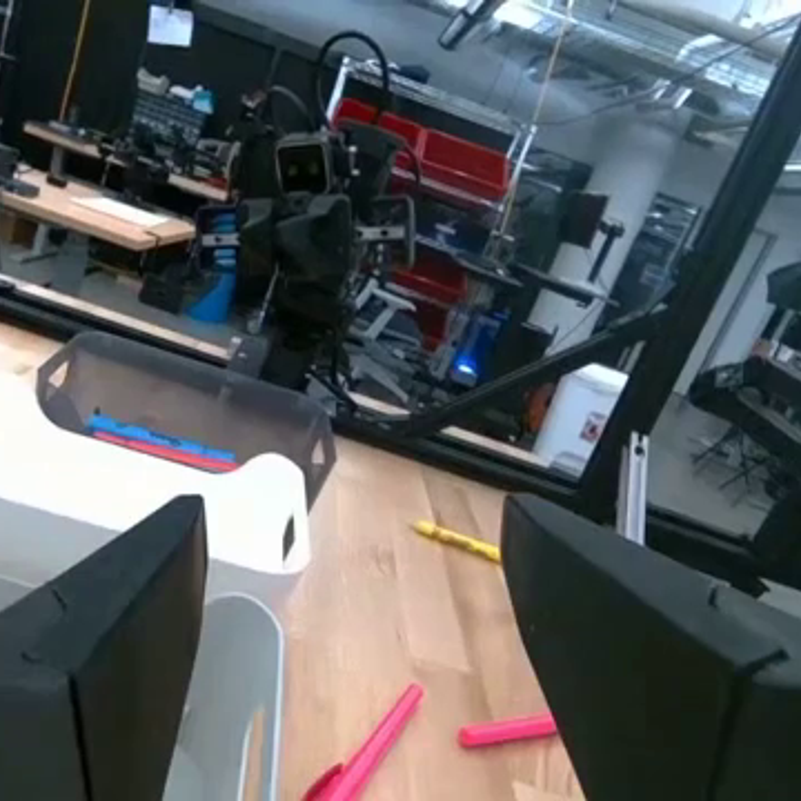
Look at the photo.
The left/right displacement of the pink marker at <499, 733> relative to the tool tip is 10 cm right.
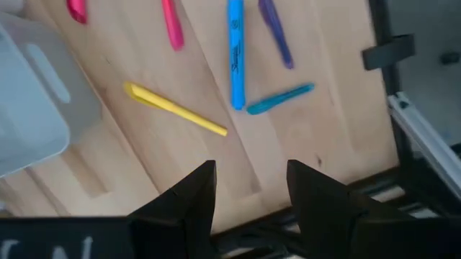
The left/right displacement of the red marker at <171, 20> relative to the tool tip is 8 cm left.
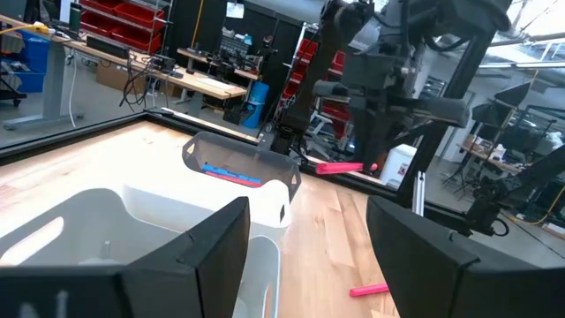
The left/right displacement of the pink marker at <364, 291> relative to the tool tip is 10 cm right.
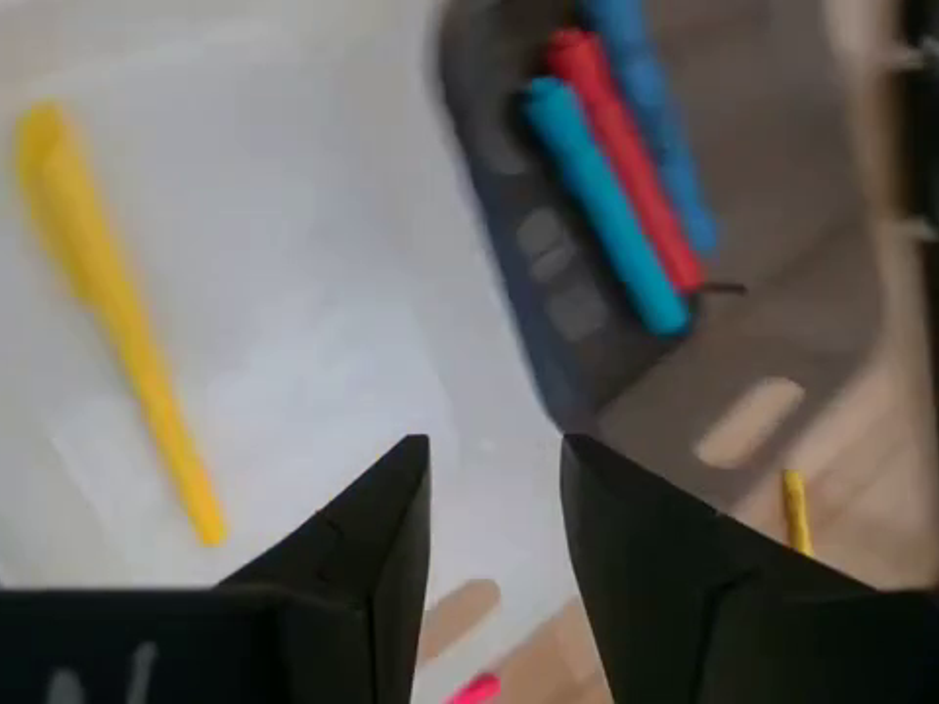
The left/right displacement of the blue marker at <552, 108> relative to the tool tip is 3 cm right.
